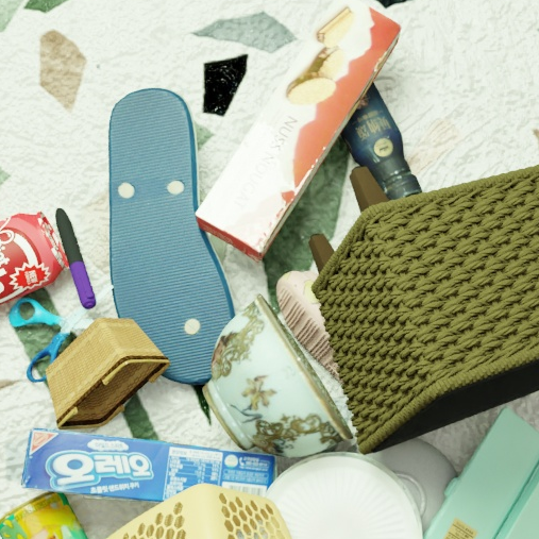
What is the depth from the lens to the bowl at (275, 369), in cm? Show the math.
Opposite edges: (231, 318), (329, 450)
Real size parallel to the image plane ≈ 15.2 cm
Size in the image = √((329 - 231)² + (450 - 318)²) = 164 px
Focal length ≈ 980 px
Distance from the camera = focal length × real size / size in the image = 980 × 15.2 / 164 = 90.8 cm
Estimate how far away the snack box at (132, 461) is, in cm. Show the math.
Opposite edges: (24, 458), (271, 483)
Real size parallel to the image plane ≈ 23.1 cm
Size in the image = √((271 - 24)² + (483 - 458)²) = 248 px
Distance from the camera = focal length × real size / size in the image = 980 × 23.1 / 248 = 91.3 cm
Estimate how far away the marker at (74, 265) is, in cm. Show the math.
Opposite edges: (58, 208), (90, 309)
Real size parallel to the image plane ≈ 10.4 cm
Size in the image = √((90 - 58)² + (309 - 208)²) = 106 px
Distance from the camera = focal length × real size / size in the image = 980 × 10.4 / 106 = 96.2 cm
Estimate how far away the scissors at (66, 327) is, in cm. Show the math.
Opposite edges: (9, 318), (94, 319)
Real size parallel to the image plane ≈ 8.3 cm
Size in the image = √((94 - 9)² + (319 - 318)²) = 85 px
Distance from the camera = focal length × real size / size in the image = 980 × 8.3 / 85 = 95.7 cm
